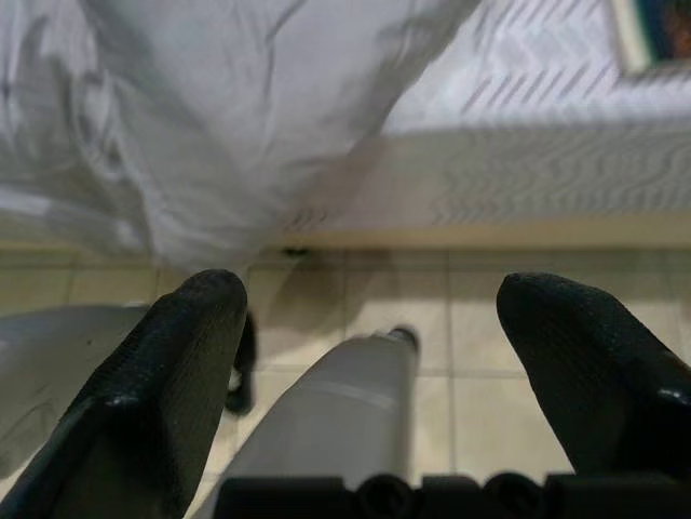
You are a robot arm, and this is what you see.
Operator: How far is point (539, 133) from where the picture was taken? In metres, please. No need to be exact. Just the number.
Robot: 0.39
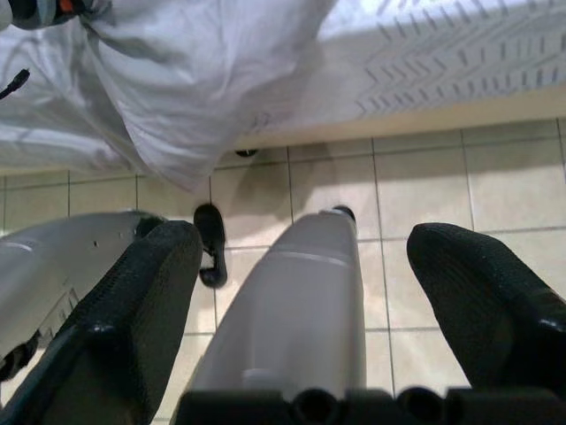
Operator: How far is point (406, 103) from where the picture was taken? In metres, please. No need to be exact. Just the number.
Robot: 0.49
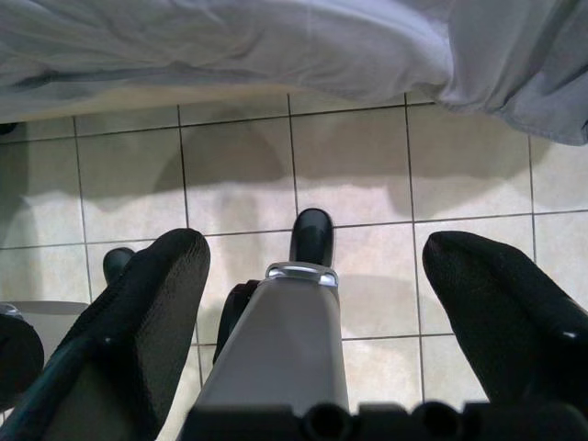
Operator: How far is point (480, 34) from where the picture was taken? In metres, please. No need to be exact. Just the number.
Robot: 0.25
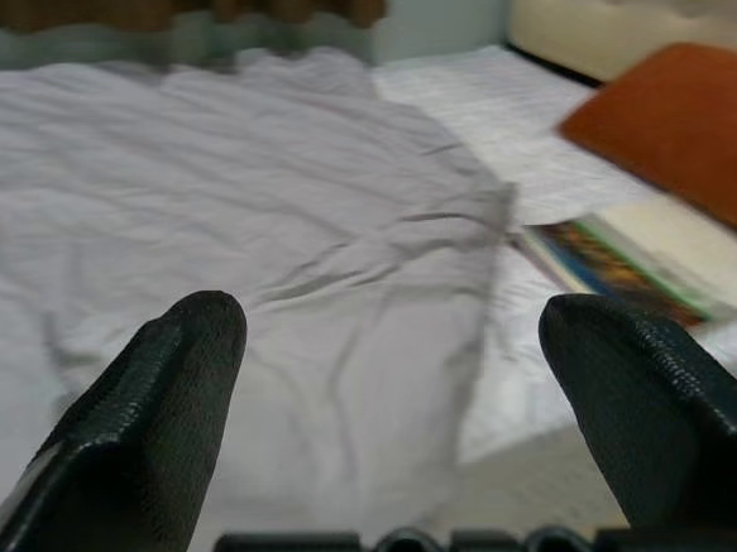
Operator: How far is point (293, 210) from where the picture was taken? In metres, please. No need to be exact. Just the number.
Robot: 0.61
